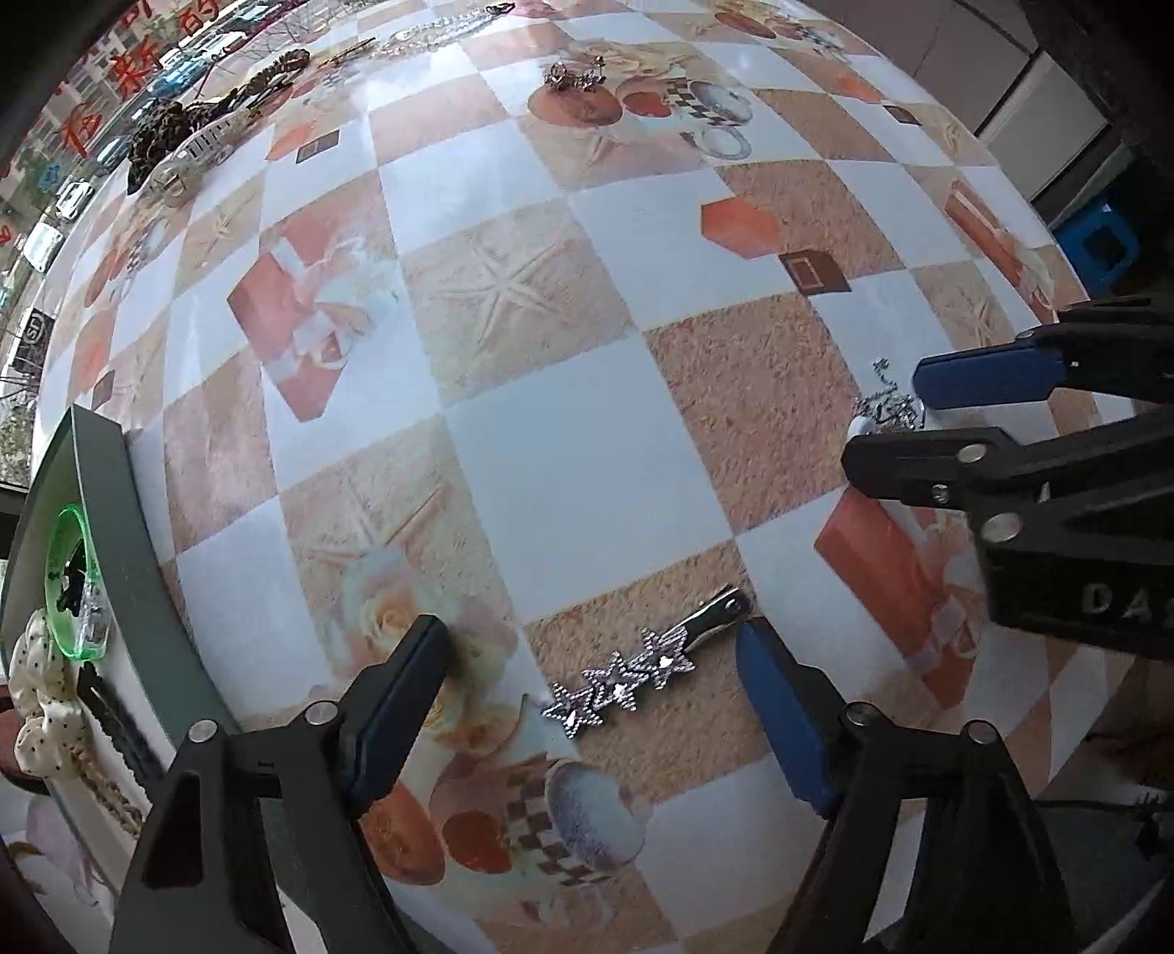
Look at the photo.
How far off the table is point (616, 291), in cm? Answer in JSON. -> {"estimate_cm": 0.0}
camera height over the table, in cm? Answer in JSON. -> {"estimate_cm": 12.2}
